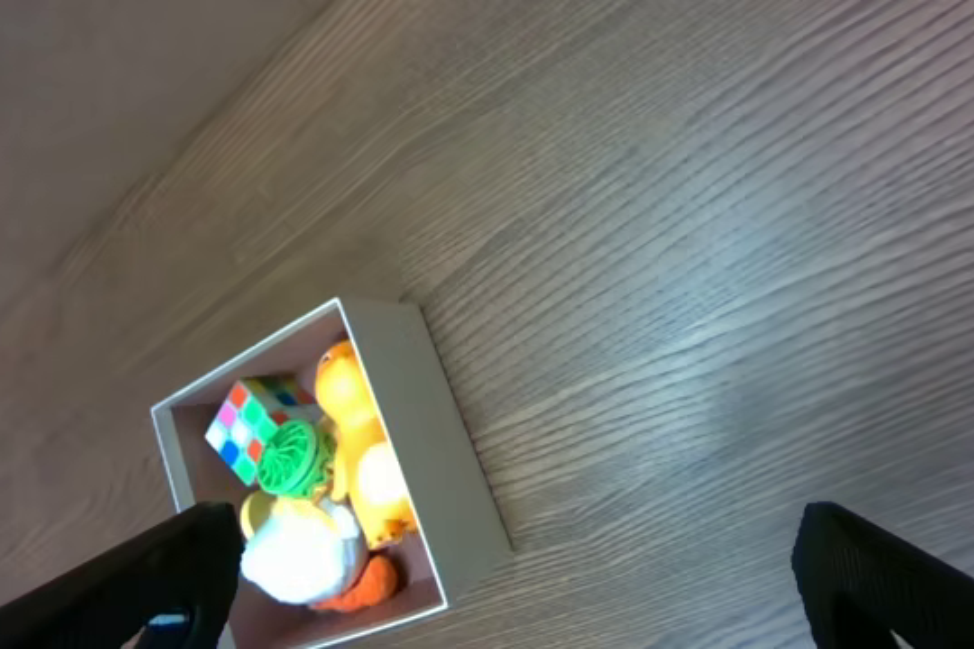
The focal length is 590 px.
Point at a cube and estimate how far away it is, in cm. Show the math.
Pixel: (267, 399)
Edges: (220, 456), (296, 382)
Span in the image = sqrt((296 - 220)^2 + (456 - 382)^2) = 106 px
Real span ≈ 7.7 cm
Depth = focal length * real span / span in the image = 590 * 7.7 / 106 = 42.9 cm
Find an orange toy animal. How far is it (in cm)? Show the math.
Pixel: (367, 471)
Edges: (323, 358), (385, 542)
Span in the image = sqrt((385 - 323)^2 + (542 - 358)^2) = 194 px
Real span ≈ 12.7 cm
Depth = focal length * real span / span in the image = 590 * 12.7 / 194 = 38.6 cm
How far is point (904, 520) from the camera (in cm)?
31.2
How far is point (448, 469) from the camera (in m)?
0.380
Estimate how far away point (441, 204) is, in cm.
43.8
